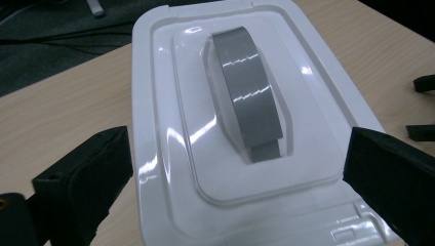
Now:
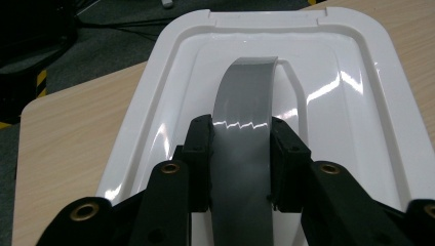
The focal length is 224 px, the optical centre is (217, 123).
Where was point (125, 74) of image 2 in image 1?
[23, 94]
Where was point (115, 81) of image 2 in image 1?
[10, 103]
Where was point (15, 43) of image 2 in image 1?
out of view
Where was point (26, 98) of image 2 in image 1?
out of view
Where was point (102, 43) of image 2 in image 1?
[25, 60]
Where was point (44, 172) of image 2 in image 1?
out of view
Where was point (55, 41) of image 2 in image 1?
out of view
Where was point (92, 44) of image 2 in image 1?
[13, 63]
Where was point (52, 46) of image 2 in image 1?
out of view
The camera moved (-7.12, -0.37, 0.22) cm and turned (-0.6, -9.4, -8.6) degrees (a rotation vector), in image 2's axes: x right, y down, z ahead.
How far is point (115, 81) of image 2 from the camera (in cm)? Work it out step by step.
In image 1: (10, 103)
Lens distortion: small
Corrected for the turn = (10, 103) rotated by (0.6, 9.4, 8.6) degrees = (74, 79)
Parallax in x = 74 − 115 = -41 px
Pixels from centre = 74 − 217 = -143 px
Depth = (focal length × move right − pixels from centre × move ahead) ÷ parallax = (224 × (-7.12) − (-143) × 0.22) ÷ (-41) = (-1594.88 − (-31.46)) ÷ (-41) = -1563.42 ÷ (-41) = 38.1 cm
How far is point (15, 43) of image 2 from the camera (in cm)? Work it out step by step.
In image 1: out of view, so can't triangulate
Estimated depth ≈ 126.1 cm
